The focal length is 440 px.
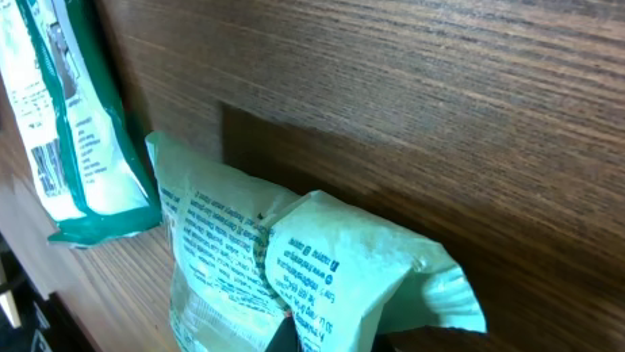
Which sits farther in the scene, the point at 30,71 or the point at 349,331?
the point at 30,71

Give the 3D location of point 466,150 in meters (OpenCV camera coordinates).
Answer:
(0.031, -0.005, 0.086)

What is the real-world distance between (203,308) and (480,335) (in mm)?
73

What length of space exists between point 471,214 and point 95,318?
14.56 inches

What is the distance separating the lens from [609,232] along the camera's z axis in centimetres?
7.1

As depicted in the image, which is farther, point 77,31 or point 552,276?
point 77,31

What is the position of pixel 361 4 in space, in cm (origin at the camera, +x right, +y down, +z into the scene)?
(1.1, -3.7, 9.5)

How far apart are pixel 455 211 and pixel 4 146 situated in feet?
1.594

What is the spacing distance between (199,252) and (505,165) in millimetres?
76

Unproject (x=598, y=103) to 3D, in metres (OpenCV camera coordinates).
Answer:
(0.046, -0.012, 0.067)

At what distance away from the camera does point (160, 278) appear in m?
0.231

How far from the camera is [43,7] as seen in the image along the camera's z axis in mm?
193

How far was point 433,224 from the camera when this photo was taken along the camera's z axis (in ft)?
0.317

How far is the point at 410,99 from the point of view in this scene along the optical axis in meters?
0.093

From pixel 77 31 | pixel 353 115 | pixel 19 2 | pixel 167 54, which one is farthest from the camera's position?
pixel 19 2

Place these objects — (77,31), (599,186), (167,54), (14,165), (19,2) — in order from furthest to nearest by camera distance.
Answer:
(14,165) → (19,2) → (77,31) → (167,54) → (599,186)

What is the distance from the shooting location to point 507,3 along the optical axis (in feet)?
0.241

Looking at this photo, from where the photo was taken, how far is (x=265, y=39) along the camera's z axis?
0.121m

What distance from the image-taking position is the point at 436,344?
10.6cm

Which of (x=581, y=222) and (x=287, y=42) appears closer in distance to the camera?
(x=581, y=222)

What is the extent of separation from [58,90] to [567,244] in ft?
0.806

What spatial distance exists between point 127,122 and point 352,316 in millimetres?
167

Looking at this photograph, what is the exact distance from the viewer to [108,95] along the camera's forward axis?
0.188 m
